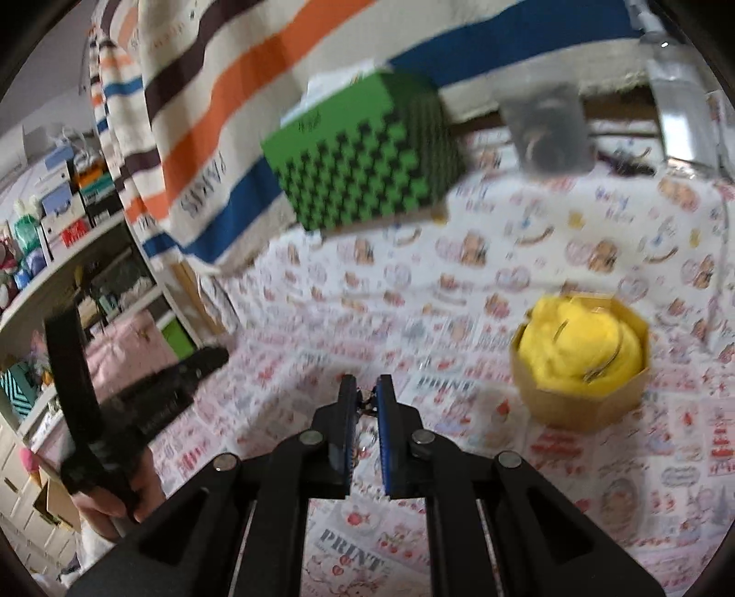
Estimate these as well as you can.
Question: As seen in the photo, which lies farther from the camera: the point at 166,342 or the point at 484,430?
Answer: The point at 166,342

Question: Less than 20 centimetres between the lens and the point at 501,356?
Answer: No

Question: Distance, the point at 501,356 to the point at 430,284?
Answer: 11.2 centimetres

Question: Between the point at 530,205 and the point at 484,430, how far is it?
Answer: 19.0 centimetres

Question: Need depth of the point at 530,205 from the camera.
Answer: 20.1 centimetres

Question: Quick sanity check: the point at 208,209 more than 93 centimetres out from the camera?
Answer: No

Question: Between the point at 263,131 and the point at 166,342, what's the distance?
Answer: 38.4 centimetres

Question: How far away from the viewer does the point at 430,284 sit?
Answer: 30.8 centimetres

